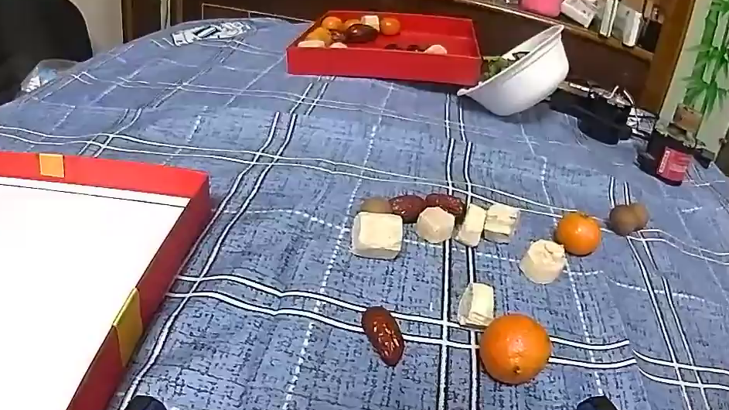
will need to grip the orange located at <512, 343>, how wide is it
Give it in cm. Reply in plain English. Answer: Edge to edge, the orange located at <512, 343> spans 3.4 cm.
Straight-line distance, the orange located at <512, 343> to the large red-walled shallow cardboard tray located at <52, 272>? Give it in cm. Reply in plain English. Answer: As the crow flies, the orange located at <512, 343> to the large red-walled shallow cardboard tray located at <52, 272> is 25.5 cm.
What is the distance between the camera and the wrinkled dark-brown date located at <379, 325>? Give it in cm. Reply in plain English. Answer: The camera is separated from the wrinkled dark-brown date located at <379, 325> by 23.4 cm.
